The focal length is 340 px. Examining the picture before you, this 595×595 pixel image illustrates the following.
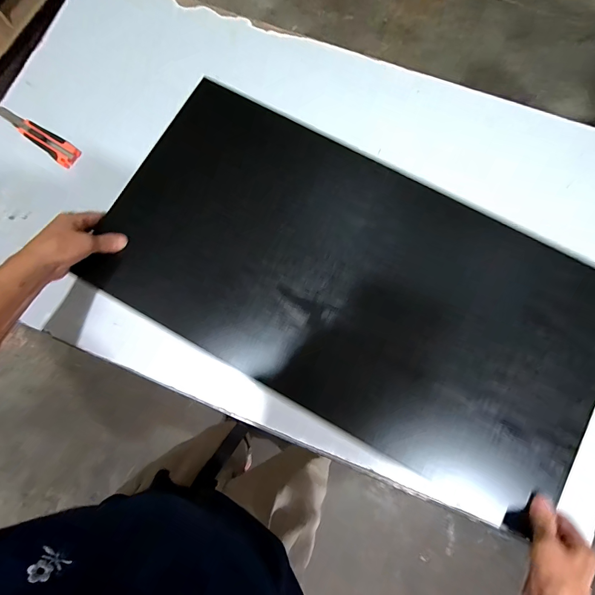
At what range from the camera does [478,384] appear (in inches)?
19.19

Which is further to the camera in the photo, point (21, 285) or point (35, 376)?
point (35, 376)

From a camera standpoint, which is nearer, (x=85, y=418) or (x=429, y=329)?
(x=429, y=329)

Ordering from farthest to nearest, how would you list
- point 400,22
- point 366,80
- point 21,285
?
point 400,22
point 366,80
point 21,285

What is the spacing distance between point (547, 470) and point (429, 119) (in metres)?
0.654

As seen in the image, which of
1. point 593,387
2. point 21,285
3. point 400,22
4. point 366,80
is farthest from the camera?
point 400,22

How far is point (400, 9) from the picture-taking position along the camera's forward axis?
203.8 cm

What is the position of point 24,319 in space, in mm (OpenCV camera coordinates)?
(-439, 36, 541)

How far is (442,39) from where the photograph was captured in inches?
78.76

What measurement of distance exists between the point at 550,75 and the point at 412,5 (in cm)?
91.0

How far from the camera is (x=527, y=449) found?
45.6 centimetres

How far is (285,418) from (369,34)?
2.302 meters

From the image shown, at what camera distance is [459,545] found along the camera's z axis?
1.281 metres

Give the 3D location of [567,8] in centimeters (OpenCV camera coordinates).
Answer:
(143.0, -152.7, 187.6)

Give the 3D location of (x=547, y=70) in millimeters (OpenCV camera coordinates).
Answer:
(1470, -1327, 2067)

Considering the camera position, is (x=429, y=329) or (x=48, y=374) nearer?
(x=429, y=329)

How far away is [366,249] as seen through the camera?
1.729ft

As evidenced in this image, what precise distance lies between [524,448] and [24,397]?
189.0 centimetres

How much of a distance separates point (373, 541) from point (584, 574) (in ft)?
3.989

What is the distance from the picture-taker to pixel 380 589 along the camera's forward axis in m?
1.329

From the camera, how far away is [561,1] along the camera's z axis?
1890 millimetres

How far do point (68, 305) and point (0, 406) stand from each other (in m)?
1.402

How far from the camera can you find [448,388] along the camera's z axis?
0.510 meters
